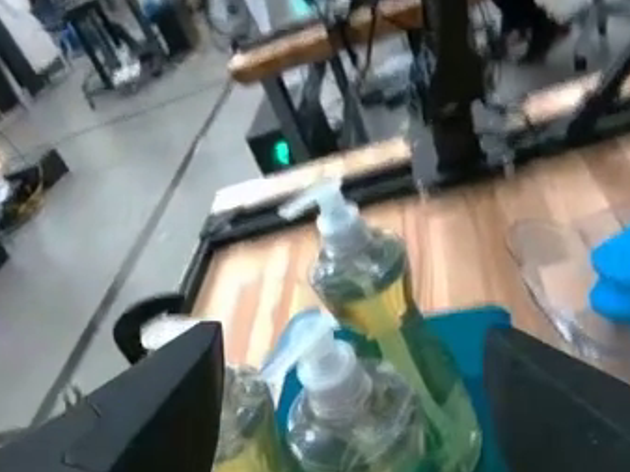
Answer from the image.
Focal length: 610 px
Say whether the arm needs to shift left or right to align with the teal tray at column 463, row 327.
right
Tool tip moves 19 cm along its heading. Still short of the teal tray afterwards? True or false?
true
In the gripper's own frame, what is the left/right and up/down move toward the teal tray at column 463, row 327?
right 11.5 cm / down 17.0 cm
